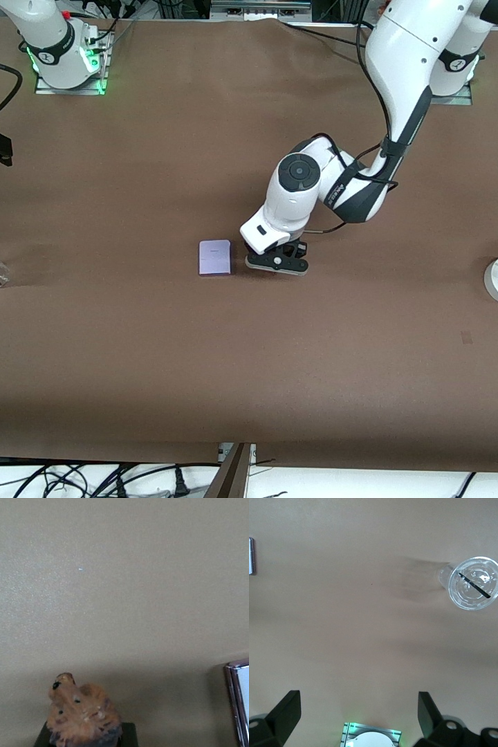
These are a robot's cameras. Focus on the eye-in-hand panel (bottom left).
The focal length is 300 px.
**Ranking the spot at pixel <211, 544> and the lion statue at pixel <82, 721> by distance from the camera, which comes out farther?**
the spot at pixel <211, 544>

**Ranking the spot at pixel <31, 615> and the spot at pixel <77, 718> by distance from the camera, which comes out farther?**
the spot at pixel <31, 615>

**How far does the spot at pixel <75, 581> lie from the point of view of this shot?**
7.5 inches

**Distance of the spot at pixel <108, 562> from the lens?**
7.6 inches

